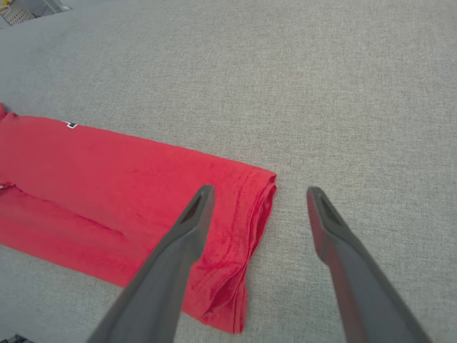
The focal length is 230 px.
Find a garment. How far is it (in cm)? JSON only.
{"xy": [101, 185], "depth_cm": 21.7}
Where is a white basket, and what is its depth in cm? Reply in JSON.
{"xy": [18, 15], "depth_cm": 116.2}
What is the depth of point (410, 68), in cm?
21.1
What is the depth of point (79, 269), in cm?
21.5
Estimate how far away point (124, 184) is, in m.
0.213
